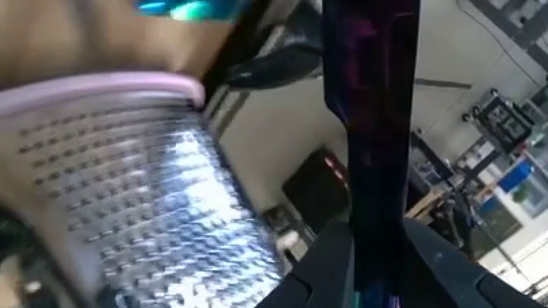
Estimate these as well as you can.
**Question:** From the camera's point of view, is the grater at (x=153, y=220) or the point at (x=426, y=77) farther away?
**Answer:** The point at (x=426, y=77) sits farther back.

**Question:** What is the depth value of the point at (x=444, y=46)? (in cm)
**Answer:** That's 319.5cm.

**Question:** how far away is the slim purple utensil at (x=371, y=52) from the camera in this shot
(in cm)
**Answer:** I'd say 8.1cm.

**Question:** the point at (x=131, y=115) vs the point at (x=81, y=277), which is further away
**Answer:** The farther one is the point at (x=131, y=115).

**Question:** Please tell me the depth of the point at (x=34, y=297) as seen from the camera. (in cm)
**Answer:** Maybe 24.3cm.

